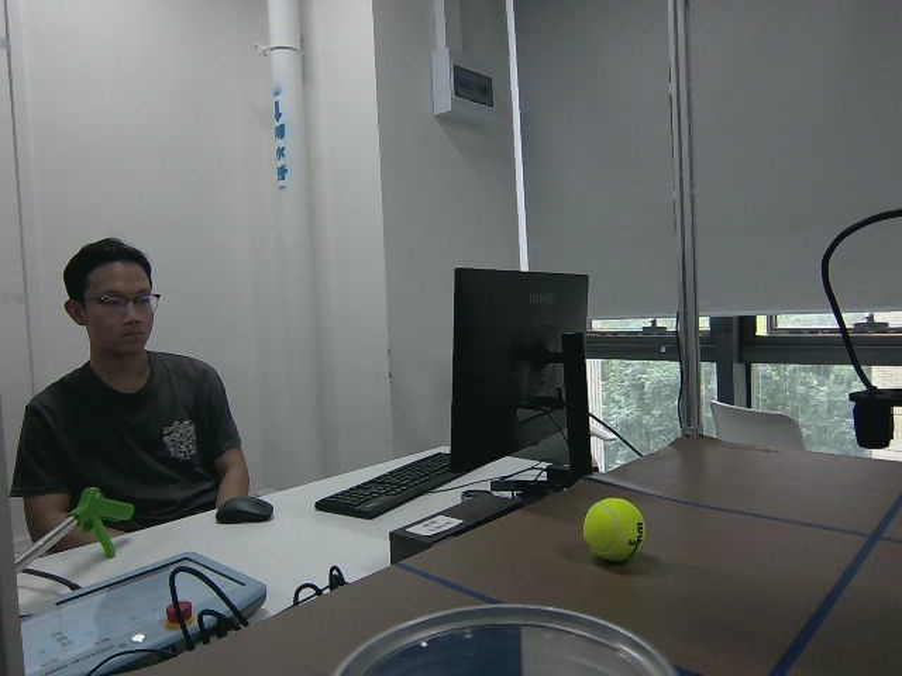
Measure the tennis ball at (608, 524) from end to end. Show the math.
Actual span ~ 6.6 cm
Edge pixels: (591, 507), (636, 551)
Span in pixels = sqrt((636 - 591)**2 + (551 - 507)**2) = 63 px
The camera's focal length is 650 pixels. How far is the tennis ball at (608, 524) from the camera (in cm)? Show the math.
Depth = focal length * actual span / span in pixels = 650 * 6.6 / 63 = 68.1 cm
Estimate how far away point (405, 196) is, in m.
2.43
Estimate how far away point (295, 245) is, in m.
2.49
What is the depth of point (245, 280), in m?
2.61
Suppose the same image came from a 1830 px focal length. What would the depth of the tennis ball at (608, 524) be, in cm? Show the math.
Depth = focal length * actual span / span in pixels = 1830 * 6.6 / 63 = 191.7 cm
